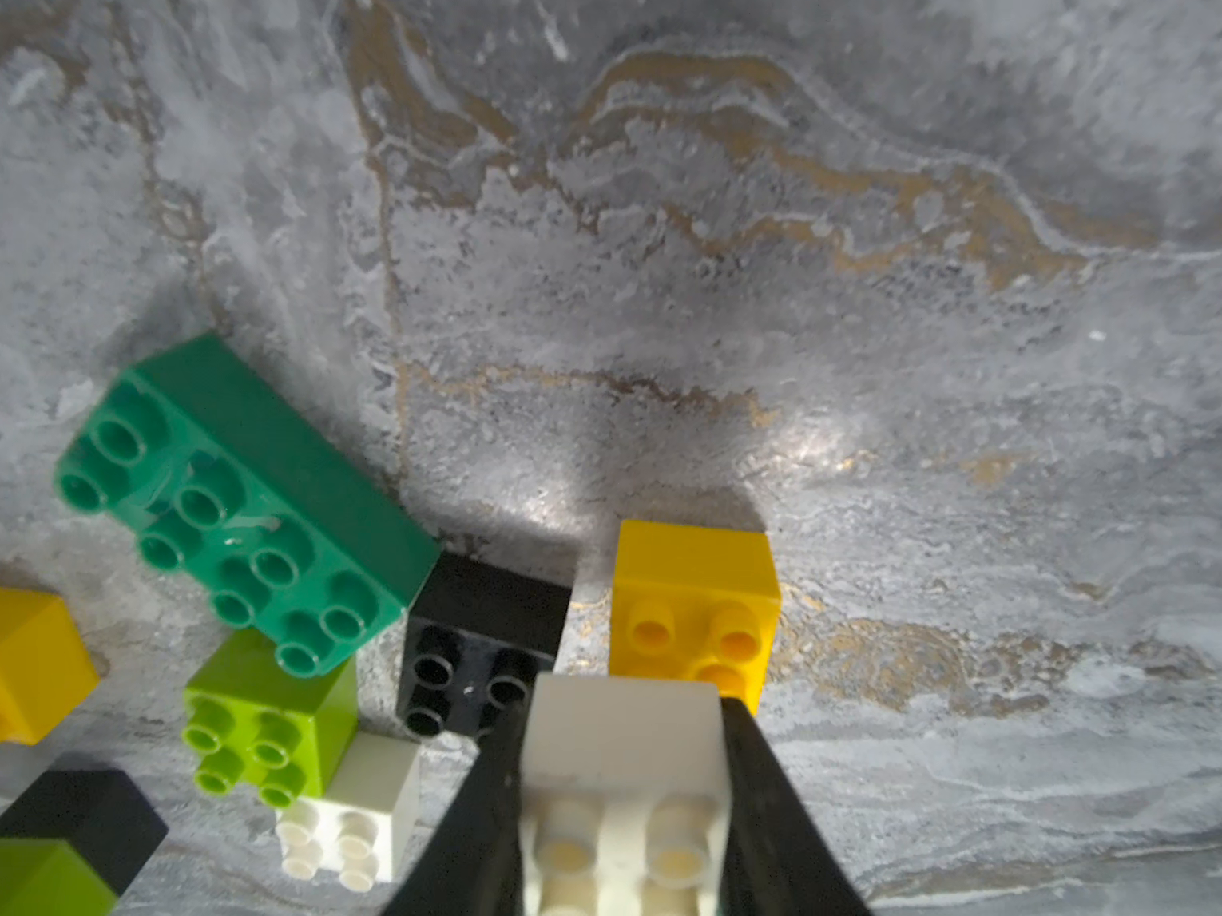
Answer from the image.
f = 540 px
Prompt: gripper aperture needed for the dark green long brick at (244, 505)? A rough figure will do. Write numbers in words.
Response: Four centimetres

